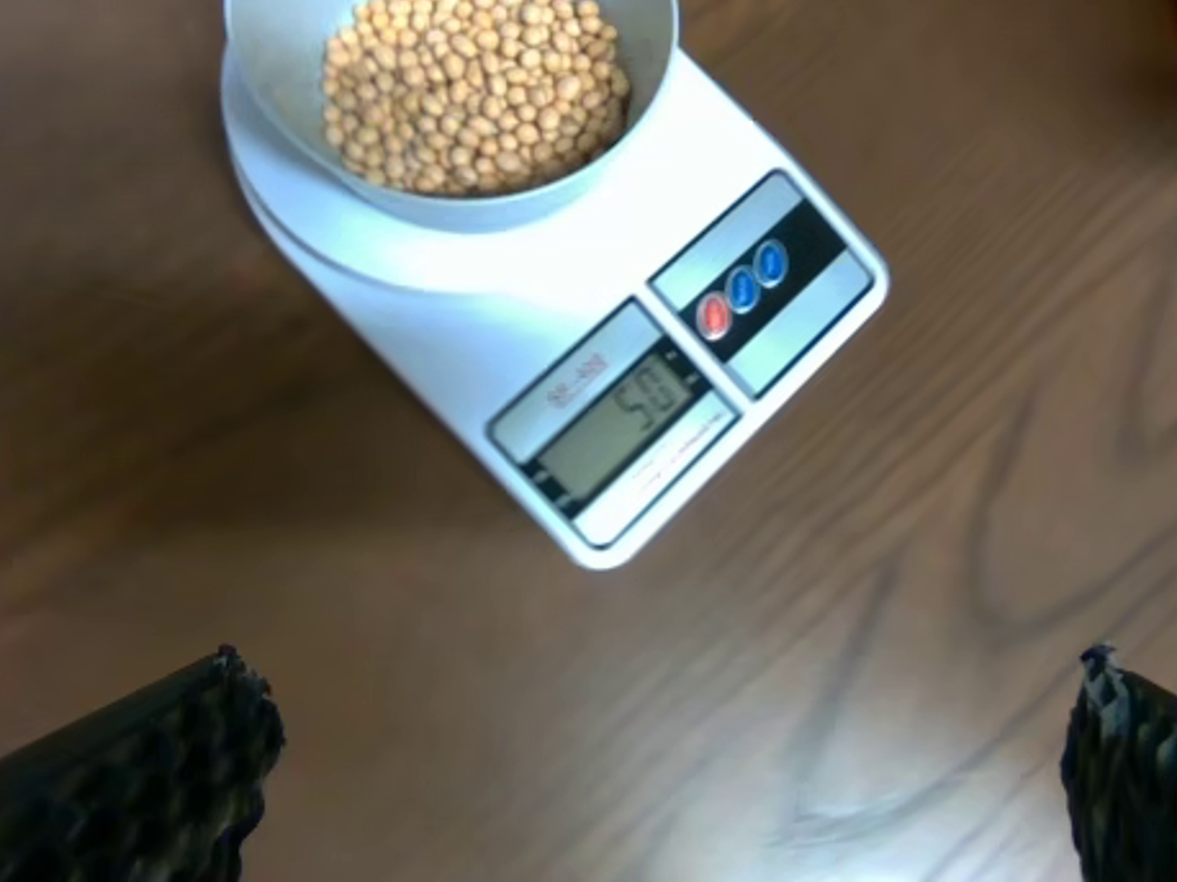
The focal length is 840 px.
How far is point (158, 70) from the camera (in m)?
0.292
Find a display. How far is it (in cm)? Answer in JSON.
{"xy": [633, 410], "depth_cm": 27.5}
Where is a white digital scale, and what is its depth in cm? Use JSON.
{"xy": [605, 333], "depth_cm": 27.4}
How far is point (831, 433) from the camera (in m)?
0.303
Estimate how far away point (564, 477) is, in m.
0.265
